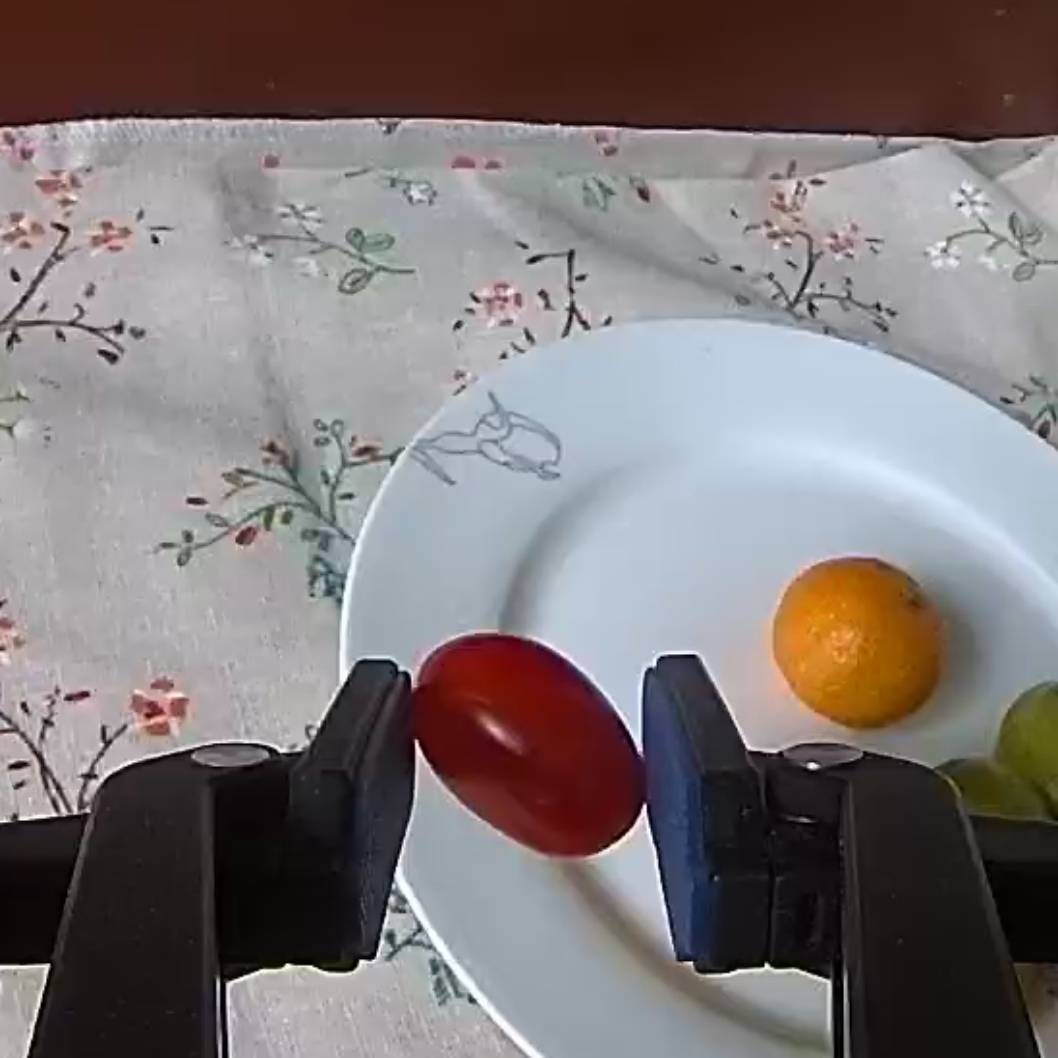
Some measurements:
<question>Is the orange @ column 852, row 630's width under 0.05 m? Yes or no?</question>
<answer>yes</answer>
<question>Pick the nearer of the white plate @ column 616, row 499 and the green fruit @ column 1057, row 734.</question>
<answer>green fruit</answer>
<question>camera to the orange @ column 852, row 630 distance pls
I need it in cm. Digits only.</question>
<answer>26.2</answer>
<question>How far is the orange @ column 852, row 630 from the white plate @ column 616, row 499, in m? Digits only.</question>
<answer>0.059</answer>
